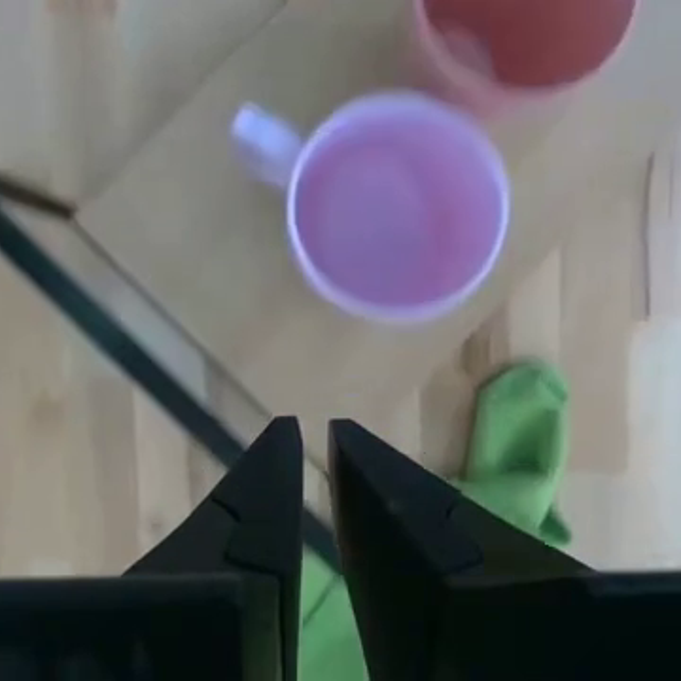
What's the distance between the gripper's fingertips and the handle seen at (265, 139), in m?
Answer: About 0.175 metres.
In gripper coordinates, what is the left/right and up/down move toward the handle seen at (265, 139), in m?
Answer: The alignment correction needed for the handle seen at (265, 139) in the gripper's frame is 0.013 metres to the left and 0.044 metres up.
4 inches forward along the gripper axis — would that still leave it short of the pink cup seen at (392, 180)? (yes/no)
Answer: yes
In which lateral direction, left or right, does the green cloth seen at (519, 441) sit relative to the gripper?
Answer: I'd say right.
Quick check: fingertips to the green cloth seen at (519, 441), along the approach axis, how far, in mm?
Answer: 225 millimetres along the approach axis.
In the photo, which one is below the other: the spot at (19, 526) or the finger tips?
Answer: In the photo, the spot at (19, 526) is below the finger tips.
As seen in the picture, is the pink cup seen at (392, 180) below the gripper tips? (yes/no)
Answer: No.
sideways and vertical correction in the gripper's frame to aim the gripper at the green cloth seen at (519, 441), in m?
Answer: To line the gripper up with the green cloth seen at (519, 441) in its own frame, it should move 0.137 metres to the right and 0.129 metres down.
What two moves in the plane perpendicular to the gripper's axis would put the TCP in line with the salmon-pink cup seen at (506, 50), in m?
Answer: To center the salmon-pink cup seen at (506, 50) on the tool axis, the gripper moves 0.106 metres to the right and 0.084 metres up.
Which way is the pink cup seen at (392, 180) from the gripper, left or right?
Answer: Looks like right.
